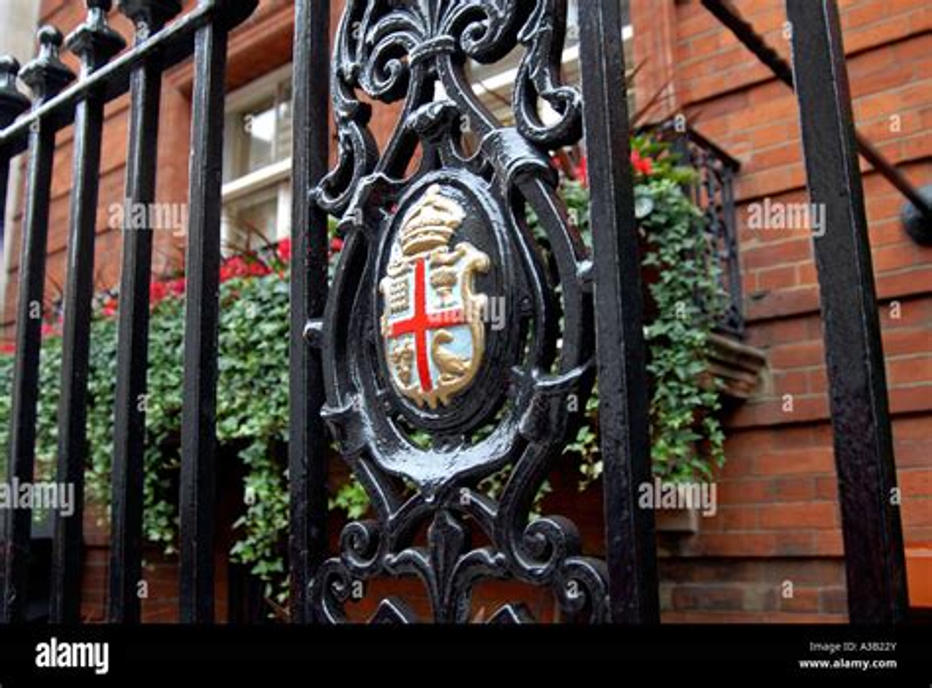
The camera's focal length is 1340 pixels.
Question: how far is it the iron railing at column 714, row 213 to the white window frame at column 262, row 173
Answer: Roughly 214 centimetres in a straight line.

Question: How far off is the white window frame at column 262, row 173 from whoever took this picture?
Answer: The depth is 483 centimetres.

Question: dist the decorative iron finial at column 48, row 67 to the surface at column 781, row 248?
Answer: I'd say 181 centimetres.

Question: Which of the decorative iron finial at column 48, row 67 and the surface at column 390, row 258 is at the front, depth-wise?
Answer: Should be the surface at column 390, row 258.

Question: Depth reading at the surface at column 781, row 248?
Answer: I'd estimate 319 centimetres.

